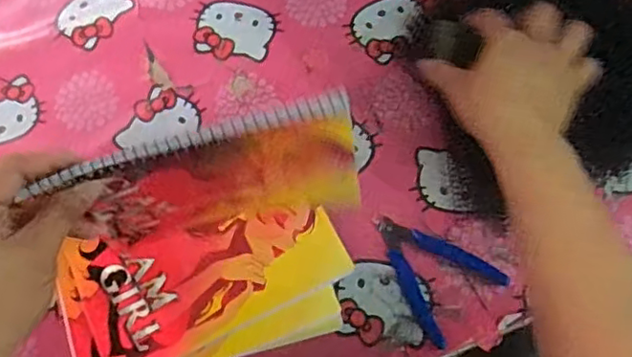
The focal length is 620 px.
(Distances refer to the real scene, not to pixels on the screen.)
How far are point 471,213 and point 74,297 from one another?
1.112 feet

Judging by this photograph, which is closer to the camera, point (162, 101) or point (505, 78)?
point (505, 78)

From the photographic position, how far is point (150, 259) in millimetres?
487

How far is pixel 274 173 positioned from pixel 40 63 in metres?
0.350

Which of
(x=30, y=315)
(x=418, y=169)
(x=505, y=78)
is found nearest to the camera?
(x=30, y=315)

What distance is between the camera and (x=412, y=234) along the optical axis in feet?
1.769

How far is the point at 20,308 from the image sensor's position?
13.24 inches

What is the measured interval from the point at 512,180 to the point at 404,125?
0.181 metres

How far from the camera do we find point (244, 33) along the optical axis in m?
0.636

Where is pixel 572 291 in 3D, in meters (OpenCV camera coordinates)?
(0.153, 0.067, 0.364)

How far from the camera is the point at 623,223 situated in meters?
0.531

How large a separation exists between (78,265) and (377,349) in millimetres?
250

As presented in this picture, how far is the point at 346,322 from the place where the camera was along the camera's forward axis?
518 mm

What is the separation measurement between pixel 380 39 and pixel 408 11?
0.044 metres

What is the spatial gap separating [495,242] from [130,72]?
0.391m

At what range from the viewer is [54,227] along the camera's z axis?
1.131 ft

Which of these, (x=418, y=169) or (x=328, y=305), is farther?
(x=418, y=169)

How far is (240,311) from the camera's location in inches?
18.38

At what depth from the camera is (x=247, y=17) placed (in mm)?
643

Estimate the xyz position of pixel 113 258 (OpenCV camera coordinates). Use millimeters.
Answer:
(-159, 63, 487)

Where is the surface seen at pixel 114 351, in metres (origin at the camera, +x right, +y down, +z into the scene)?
(-0.150, 0.129, 0.460)

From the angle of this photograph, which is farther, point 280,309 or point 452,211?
point 452,211

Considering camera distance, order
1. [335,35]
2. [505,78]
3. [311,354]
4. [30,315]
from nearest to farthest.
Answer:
[30,315]
[505,78]
[311,354]
[335,35]
